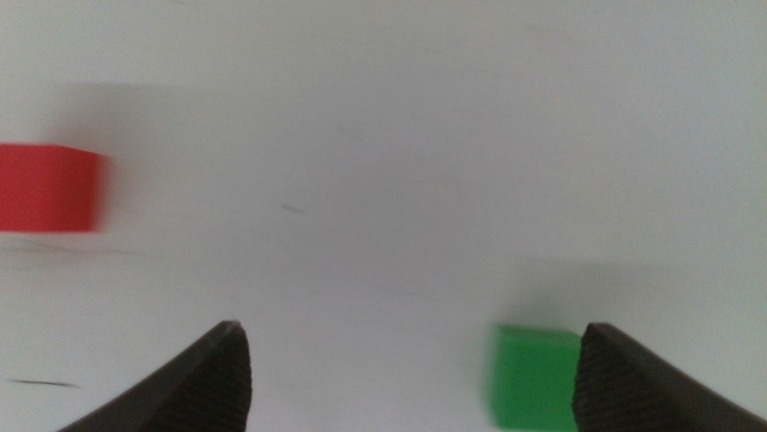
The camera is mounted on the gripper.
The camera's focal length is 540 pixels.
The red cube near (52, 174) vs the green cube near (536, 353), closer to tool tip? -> green cube
